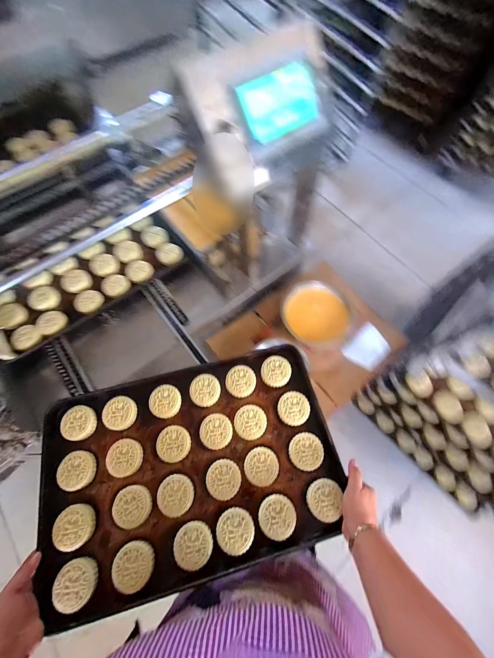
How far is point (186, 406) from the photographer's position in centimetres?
62.9

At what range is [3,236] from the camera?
0.92 metres

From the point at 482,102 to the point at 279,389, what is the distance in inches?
85.76

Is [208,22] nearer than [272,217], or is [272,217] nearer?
[272,217]

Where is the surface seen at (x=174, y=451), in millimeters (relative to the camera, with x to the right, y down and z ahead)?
(-154, 259, 573)

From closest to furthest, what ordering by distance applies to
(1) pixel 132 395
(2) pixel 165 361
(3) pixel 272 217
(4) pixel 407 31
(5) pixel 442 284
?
1. (1) pixel 132 395
2. (2) pixel 165 361
3. (3) pixel 272 217
4. (5) pixel 442 284
5. (4) pixel 407 31

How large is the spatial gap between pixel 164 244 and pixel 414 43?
2108 millimetres

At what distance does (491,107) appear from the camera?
1.58m

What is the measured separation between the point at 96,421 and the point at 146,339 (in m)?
0.42

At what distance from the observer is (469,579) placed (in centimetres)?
113.6

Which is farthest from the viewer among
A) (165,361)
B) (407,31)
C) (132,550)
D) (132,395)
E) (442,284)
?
(407,31)

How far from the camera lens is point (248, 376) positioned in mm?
646

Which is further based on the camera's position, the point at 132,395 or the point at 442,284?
the point at 442,284

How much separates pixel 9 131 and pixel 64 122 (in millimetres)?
342

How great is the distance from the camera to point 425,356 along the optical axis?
728 mm

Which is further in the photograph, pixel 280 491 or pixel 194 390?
pixel 194 390

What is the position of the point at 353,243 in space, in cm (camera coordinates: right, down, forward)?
(69.5, -55.8, 176.3)

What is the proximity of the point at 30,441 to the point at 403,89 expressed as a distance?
275.3 centimetres

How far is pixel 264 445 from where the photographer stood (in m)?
0.59

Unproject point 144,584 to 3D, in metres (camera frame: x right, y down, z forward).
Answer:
(-0.182, 0.454, 0.481)

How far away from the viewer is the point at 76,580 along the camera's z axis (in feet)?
1.58

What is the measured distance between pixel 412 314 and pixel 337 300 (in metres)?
0.89

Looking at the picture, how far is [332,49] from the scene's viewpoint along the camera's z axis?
171.9 cm
